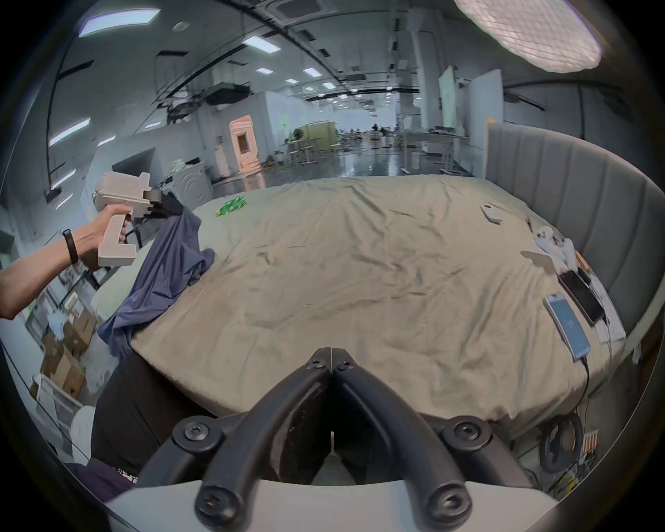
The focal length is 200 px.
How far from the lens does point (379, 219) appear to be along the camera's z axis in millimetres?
559

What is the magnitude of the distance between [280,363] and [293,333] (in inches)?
2.11

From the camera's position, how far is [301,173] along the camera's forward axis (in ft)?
14.03

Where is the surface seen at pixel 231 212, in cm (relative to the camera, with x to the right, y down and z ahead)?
(-50.9, -27.1, 88.4)

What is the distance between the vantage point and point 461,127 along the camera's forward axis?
242.9cm

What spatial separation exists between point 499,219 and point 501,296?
1.175ft

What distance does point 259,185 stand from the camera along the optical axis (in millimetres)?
4044

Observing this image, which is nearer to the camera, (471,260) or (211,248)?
(471,260)

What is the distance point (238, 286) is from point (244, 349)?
16.7 cm

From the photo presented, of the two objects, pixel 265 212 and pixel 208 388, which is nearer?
pixel 208 388

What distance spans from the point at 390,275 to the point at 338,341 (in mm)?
166

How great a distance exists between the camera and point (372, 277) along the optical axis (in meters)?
0.37

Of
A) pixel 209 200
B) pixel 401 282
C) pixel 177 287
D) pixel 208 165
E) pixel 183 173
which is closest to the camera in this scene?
pixel 401 282

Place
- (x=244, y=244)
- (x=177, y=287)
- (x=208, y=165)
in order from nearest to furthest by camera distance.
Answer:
(x=177, y=287)
(x=244, y=244)
(x=208, y=165)

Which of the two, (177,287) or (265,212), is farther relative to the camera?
(265,212)

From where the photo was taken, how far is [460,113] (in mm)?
2435

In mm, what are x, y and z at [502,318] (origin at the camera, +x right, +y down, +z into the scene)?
(278, 86, 236)

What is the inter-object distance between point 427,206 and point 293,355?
1.968 ft

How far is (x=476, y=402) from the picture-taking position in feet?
0.52

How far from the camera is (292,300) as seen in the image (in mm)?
347

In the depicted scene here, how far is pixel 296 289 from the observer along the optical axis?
370 mm

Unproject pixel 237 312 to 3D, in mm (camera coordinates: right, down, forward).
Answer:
(-179, 87, 336)

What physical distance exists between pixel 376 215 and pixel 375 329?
15.66 inches
